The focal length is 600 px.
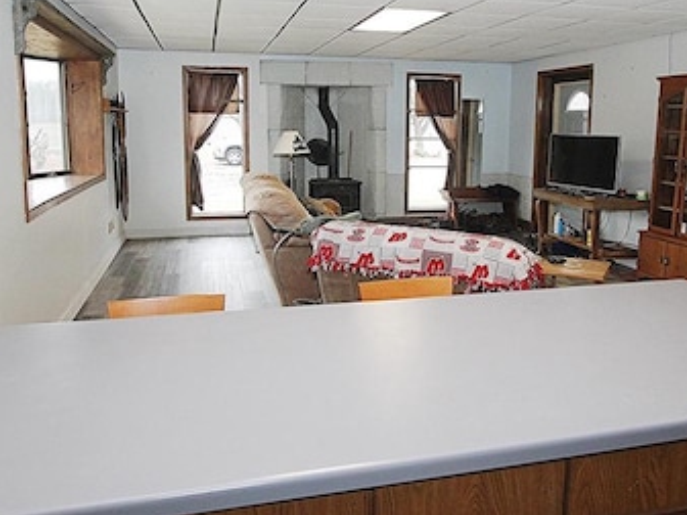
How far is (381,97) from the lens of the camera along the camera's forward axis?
7.75 metres

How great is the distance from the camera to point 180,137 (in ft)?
23.8

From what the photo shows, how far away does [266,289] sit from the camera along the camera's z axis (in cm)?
529

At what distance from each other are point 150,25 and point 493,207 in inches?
200

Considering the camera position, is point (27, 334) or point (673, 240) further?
point (673, 240)

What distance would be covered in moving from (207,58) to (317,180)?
6.71 feet

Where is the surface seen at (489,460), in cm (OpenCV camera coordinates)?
(25, 34, 104)

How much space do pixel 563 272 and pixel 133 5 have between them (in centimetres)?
348

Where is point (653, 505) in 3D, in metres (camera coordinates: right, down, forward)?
(0.61, 0.49, 1.23)

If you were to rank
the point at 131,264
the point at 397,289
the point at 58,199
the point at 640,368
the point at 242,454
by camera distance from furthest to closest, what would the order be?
the point at 131,264 → the point at 58,199 → the point at 397,289 → the point at 640,368 → the point at 242,454

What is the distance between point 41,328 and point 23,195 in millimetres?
2095

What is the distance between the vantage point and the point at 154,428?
110cm

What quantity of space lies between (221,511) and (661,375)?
37.8 inches

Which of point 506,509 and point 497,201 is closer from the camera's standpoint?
point 506,509

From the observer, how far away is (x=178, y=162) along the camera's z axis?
7.34m

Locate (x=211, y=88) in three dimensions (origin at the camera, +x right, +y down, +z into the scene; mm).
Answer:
(-1641, -2116, 7358)

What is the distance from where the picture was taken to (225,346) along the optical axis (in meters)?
1.49

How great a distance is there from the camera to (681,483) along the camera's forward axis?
48.3 inches

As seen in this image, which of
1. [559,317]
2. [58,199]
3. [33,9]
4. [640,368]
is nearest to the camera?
[640,368]

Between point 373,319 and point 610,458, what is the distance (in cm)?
70

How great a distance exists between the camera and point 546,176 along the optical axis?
7.12 meters

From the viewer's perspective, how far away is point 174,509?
0.93 meters
